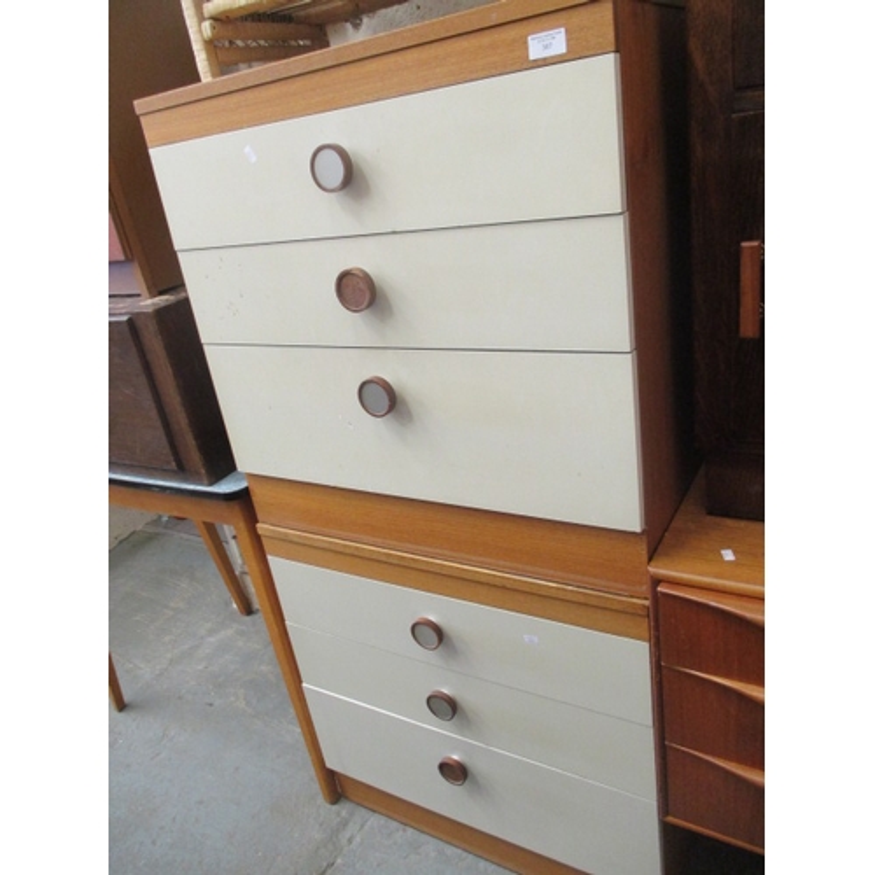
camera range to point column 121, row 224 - 224.6 centimetres
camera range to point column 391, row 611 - 219.9 centimetres
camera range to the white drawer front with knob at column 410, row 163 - 171.5 centimetres
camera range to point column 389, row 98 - 169.1 centimetres
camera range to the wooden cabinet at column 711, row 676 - 185.8 centimetres
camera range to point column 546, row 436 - 180.3 centimetres
